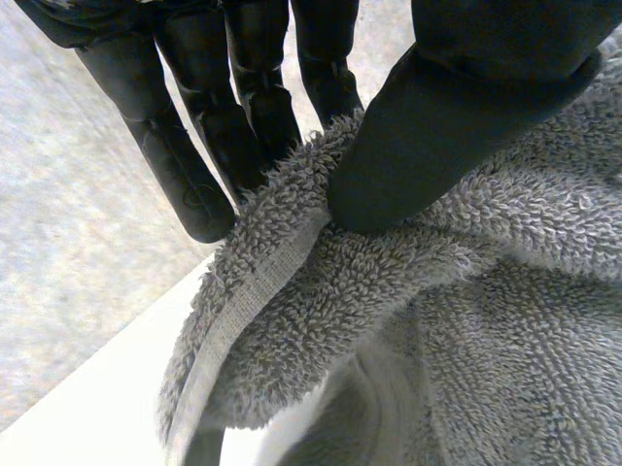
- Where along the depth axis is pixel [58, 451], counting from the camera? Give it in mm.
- 423mm
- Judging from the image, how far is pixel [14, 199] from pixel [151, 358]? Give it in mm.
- 306mm
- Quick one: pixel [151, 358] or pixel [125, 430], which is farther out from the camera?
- pixel [151, 358]
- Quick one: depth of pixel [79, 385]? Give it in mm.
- 544mm
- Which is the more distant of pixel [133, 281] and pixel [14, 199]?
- pixel [133, 281]
